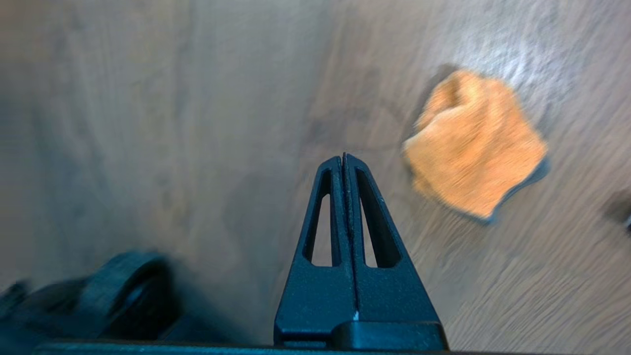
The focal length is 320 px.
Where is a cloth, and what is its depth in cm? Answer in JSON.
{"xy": [473, 143], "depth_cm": 29.7}
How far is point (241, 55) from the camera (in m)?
0.363
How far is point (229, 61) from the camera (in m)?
0.369
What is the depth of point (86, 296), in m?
0.423
